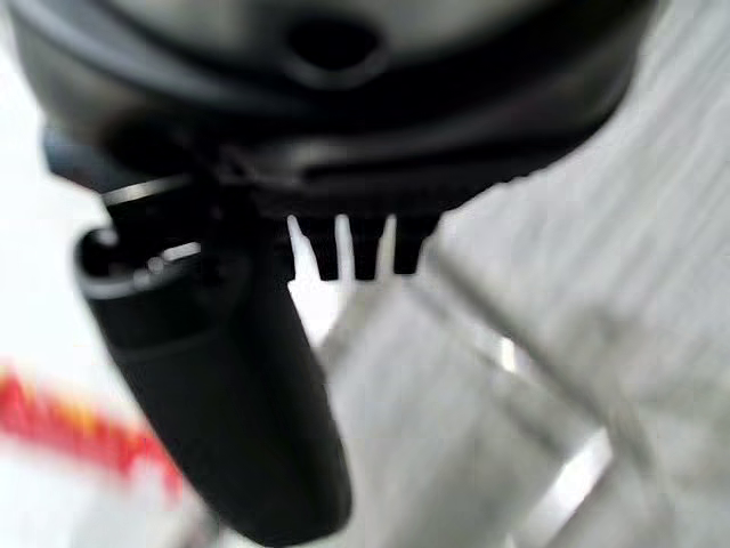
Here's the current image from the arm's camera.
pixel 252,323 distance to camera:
0.065 meters
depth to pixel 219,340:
0.061 meters
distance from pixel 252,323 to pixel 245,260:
0.012 meters
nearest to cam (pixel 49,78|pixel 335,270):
pixel 49,78
